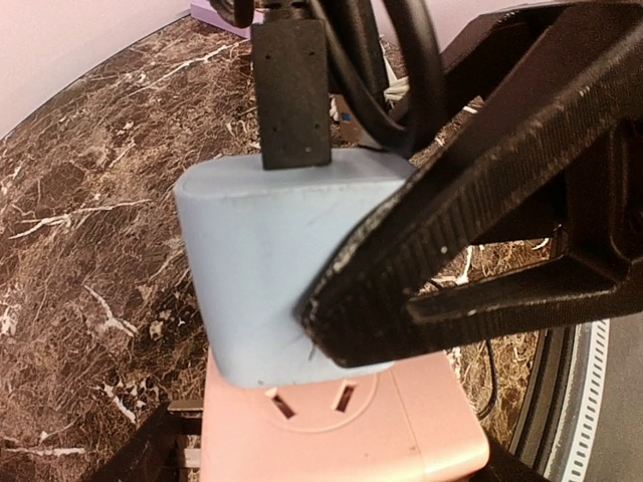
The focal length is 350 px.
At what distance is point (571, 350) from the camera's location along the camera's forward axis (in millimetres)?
302

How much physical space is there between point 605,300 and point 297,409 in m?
0.070

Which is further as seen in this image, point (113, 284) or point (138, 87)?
point (138, 87)

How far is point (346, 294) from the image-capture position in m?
0.051

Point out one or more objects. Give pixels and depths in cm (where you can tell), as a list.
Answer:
- black rectangular cable connector (291, 94)
- small pink cube-shaped socket block (342, 434): 6.1 cm
- pale blue boxy plug adapter (261, 271): 5.3 cm

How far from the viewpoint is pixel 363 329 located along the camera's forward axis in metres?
0.054

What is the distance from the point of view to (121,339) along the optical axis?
0.814ft

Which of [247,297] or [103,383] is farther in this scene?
[103,383]

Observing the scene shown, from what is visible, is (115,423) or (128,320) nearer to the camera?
(115,423)

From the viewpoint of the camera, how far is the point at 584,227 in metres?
0.061

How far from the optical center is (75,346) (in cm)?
23.6

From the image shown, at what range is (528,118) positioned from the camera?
0.039 m

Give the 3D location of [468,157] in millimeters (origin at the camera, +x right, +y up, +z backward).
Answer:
(22, 12, -45)

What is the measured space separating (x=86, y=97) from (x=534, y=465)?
2.264ft

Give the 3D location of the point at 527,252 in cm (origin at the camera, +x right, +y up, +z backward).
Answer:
(26.0, -1.2, -36.2)

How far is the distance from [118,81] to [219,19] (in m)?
0.213

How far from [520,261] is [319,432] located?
379 millimetres

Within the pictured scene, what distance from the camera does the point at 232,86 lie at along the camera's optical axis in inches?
16.62
